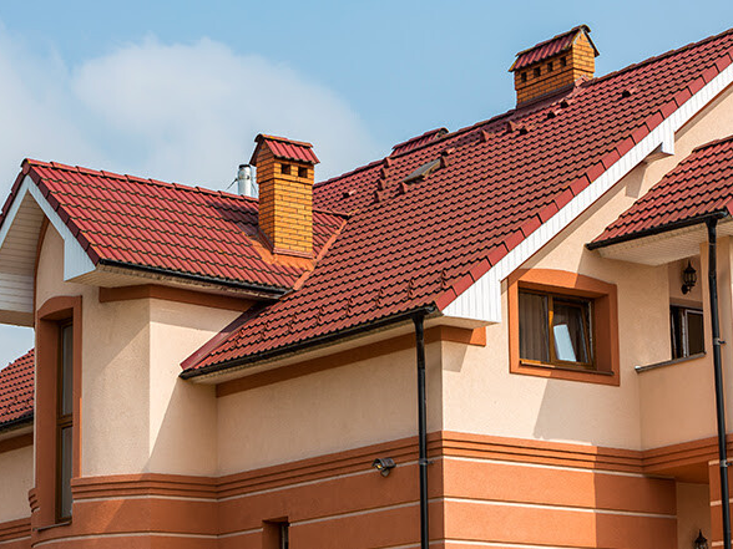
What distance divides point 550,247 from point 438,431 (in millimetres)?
2881

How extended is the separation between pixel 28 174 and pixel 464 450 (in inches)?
309

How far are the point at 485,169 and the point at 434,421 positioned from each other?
5195 mm

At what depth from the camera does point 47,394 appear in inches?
883

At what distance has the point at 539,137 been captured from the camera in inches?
881

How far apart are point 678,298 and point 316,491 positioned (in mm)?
5394

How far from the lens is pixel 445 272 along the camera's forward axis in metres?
18.5

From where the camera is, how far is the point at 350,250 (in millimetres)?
22394

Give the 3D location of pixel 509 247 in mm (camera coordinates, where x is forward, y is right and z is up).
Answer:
(18331, 1659, 319)

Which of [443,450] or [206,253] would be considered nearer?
[443,450]

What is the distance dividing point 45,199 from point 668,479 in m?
9.14

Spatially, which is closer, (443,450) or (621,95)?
(443,450)

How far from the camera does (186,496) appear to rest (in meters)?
21.0

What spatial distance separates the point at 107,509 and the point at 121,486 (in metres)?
0.35

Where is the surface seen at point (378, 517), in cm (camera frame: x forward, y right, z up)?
(1877, 14, -289)

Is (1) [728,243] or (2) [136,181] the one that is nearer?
(1) [728,243]

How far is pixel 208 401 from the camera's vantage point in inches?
849

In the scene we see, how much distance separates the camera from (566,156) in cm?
2057

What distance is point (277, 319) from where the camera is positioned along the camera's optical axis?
21.0 meters

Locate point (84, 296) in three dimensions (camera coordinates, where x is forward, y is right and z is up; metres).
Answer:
(21.64, -3.84, -0.31)

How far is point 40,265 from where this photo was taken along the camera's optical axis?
897 inches
